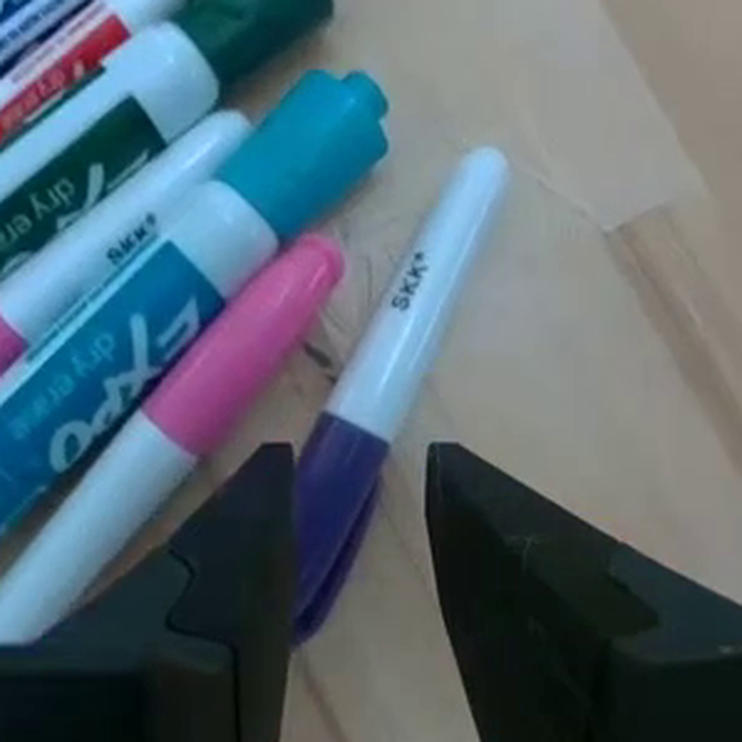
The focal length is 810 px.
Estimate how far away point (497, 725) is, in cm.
8.1
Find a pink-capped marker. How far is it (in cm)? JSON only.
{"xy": [177, 428], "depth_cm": 12.2}
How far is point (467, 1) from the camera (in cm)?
14.5
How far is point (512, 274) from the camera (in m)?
0.14
